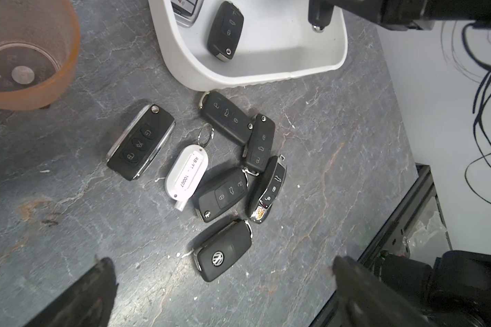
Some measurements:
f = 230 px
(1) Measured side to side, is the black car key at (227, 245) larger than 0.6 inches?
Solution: Yes
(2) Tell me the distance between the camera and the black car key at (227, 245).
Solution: About 9.2 inches
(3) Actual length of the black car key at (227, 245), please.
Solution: About 2.6 inches
